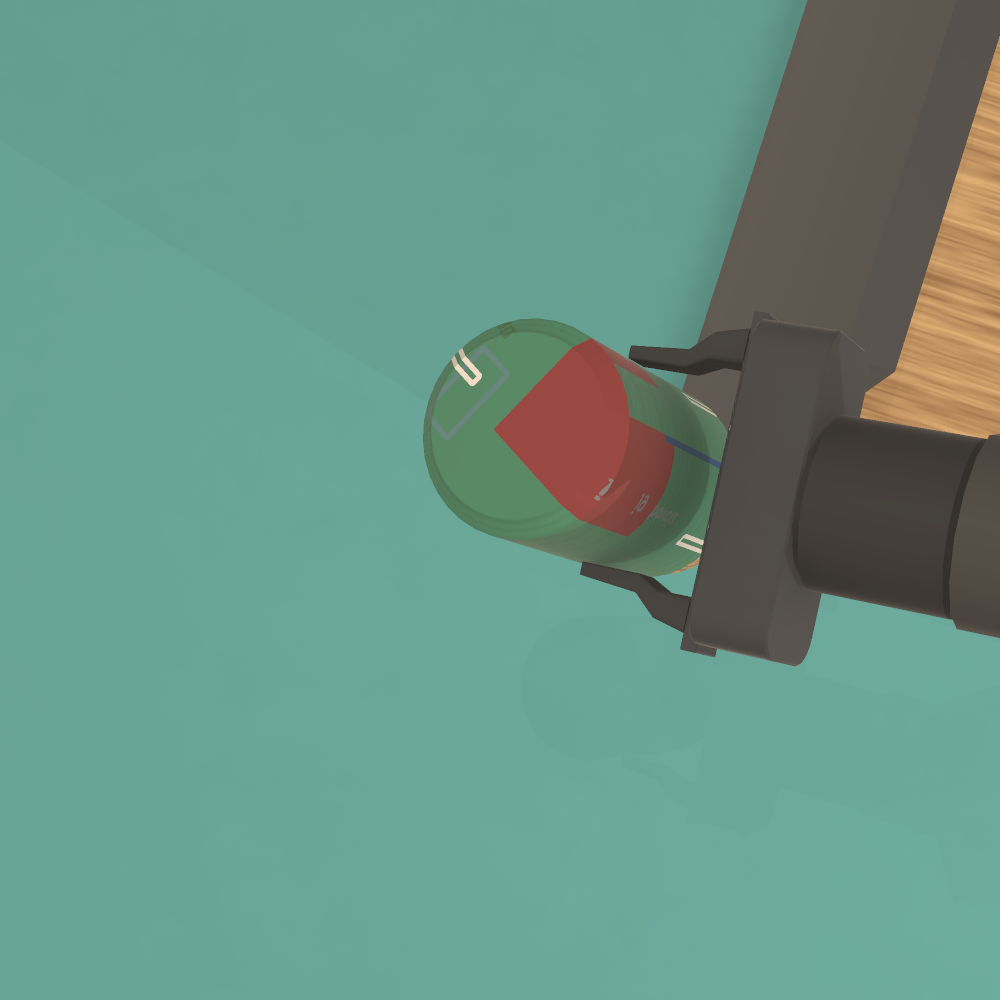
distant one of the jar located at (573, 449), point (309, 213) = point (309, 213)
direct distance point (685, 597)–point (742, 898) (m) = 1.0
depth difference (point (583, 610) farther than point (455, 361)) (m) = 1.0
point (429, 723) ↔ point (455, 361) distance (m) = 1.0
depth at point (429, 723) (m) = 1.7
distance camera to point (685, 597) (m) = 0.7
